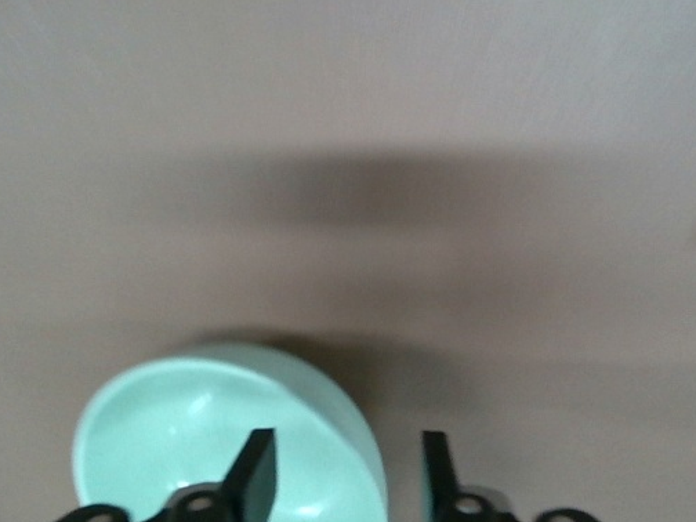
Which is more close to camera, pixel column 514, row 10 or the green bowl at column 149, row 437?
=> Pixel column 514, row 10
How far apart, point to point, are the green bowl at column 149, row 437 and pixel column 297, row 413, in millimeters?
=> 71 mm
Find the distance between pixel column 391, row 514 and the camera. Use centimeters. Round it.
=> 27 cm
